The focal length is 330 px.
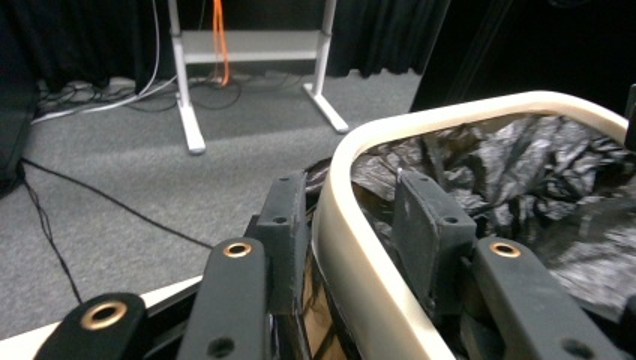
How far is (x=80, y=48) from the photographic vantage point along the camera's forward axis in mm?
1558

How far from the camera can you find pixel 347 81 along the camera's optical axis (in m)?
2.194

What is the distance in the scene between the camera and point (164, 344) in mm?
61

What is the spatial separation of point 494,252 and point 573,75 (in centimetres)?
134.4

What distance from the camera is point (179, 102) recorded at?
5.445ft

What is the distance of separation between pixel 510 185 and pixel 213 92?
1.870 metres

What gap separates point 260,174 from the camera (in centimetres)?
142.2

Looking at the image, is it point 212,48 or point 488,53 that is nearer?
point 488,53

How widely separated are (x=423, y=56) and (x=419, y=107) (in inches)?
43.31

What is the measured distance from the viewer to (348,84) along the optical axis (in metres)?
2.176

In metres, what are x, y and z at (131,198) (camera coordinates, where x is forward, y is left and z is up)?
(1.222, 0.708, -0.068)

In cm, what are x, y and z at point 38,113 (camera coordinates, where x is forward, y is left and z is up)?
(146.4, 127.3, 30.7)

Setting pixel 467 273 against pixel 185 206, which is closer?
pixel 467 273

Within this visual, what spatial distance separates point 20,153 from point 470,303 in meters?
1.637

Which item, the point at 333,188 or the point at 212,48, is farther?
the point at 212,48

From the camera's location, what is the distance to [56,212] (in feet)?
3.704

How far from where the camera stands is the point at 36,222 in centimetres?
108.6
